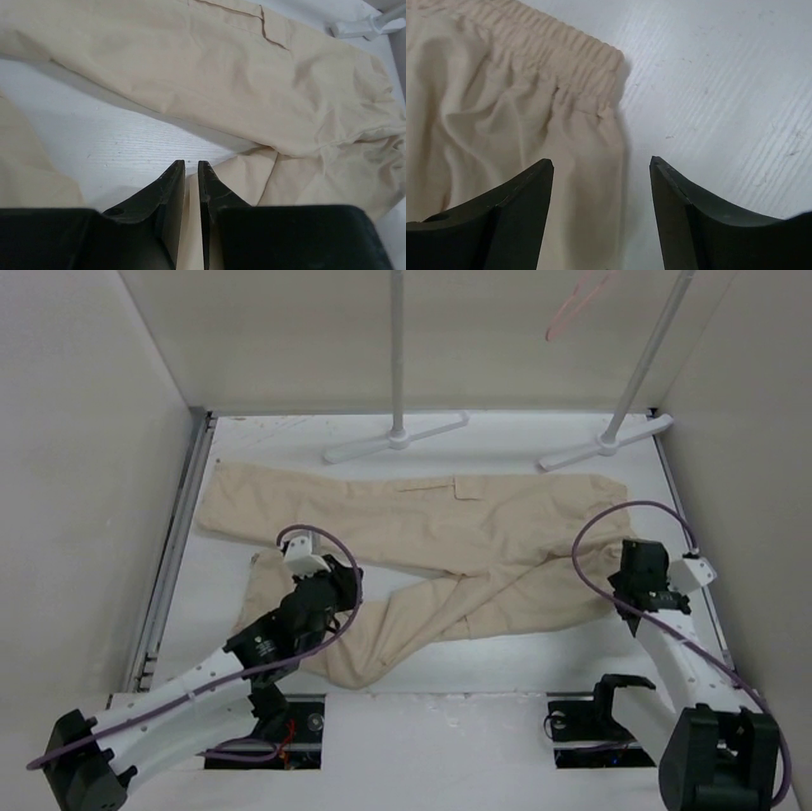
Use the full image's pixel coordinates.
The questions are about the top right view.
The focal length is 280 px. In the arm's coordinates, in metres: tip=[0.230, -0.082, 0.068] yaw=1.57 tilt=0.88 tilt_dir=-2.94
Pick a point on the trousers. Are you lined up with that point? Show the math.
Trousers: at (490, 112)
Where the gripper would land if it went straight down: (619, 154)
Gap right in the image ~ -0.096 m
Gap up in the image ~ 0.031 m
Image right, in the arm's axes = (cos(yaw), sin(yaw)) = (cos(1.57), sin(1.57)) = (0.001, 1.000)
Image up, in the arm's axes = (-sin(yaw), cos(yaw)) = (-1.000, 0.001)
Move = gap right * image right + gap up * image up = -0.096 * (0.001, 1.000) + 0.031 * (-1.000, 0.001) = (-0.031, -0.096) m
Target = tip + move = (0.230, -0.082) + (-0.031, -0.096) = (0.199, -0.178) m
Length of the move = sqrt((-0.031)**2 + (-0.096)**2) = 0.101 m
Lined up (within 0.02 m)? 0.101 >= 0.02, so no
